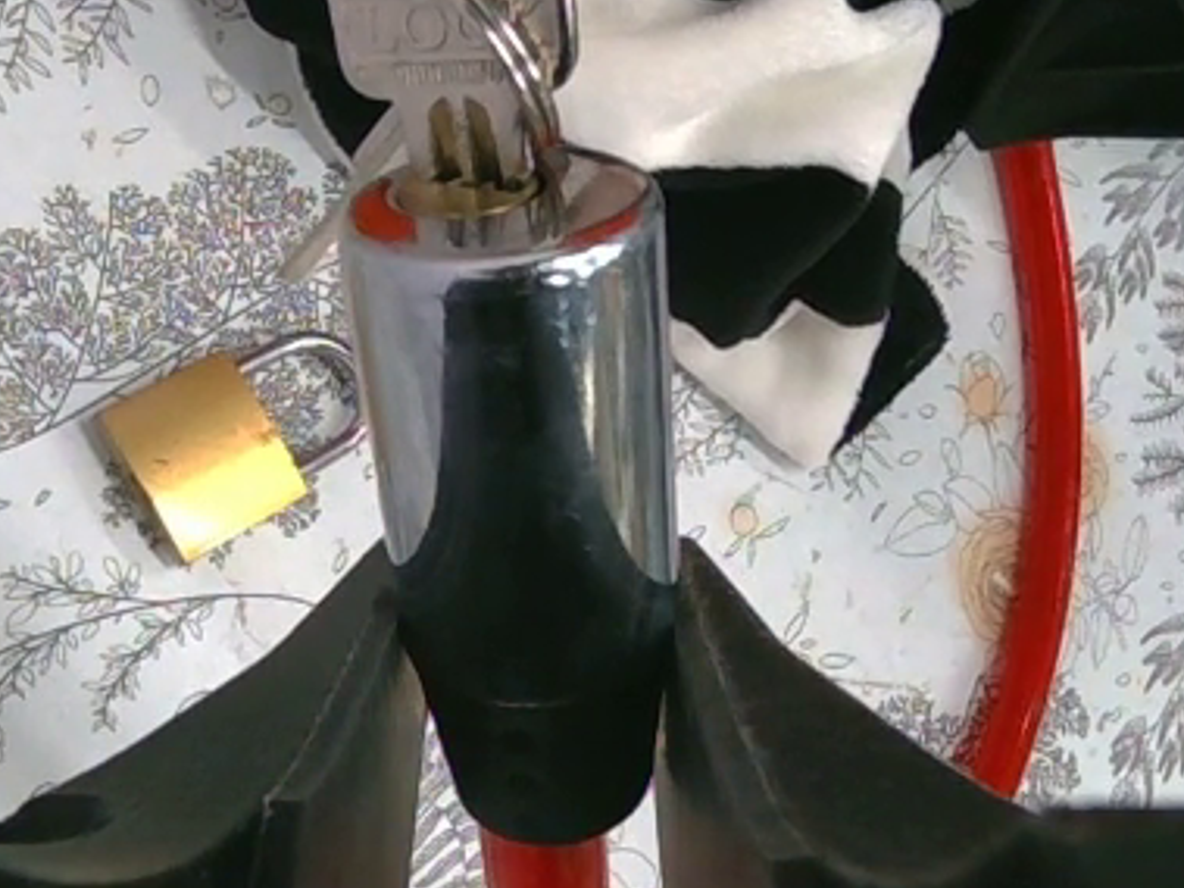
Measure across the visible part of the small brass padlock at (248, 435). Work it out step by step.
Actual size ≈ 3.6 cm
Edges: (206, 358), (287, 506)
Size in pixels = √((287 - 206)² + (506 - 358)²) = 169 px
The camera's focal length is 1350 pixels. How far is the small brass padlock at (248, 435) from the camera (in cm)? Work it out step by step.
Distance from the camera = focal length · actual size / size in pixels = 1350 · 3.6 / 169 = 28.8 cm
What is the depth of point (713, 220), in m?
0.299
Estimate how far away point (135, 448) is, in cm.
27.7
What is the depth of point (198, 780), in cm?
8.0
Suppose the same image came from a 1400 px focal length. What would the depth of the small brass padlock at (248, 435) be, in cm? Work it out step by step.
Distance from the camera = focal length · actual size / size in pixels = 1400 · 3.6 / 169 = 29.8 cm
